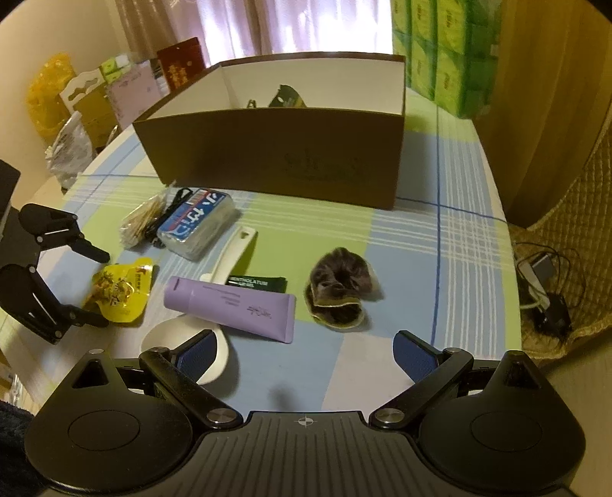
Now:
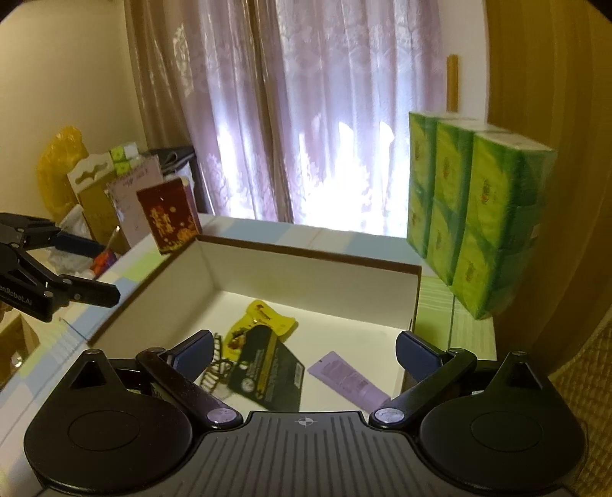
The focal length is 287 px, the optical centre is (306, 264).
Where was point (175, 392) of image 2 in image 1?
on the gripper
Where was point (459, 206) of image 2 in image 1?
[431, 34]
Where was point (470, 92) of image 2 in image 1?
out of view
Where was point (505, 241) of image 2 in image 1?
[468, 49]
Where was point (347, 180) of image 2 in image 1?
hidden
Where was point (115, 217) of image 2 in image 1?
[113, 117]
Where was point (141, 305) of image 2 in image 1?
[177, 104]
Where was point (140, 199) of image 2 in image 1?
[160, 58]
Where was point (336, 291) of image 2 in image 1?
[341, 84]
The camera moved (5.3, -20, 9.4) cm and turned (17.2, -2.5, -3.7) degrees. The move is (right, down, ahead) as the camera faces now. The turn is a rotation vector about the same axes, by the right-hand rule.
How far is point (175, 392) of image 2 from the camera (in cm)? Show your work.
In image 1: it moves with the camera, so can't triangulate
Depth ~ 6.4 cm
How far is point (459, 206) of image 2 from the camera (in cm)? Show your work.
In image 1: (431, 34)
Lens distortion: too large to triangulate
Depth ~ 36.5 cm
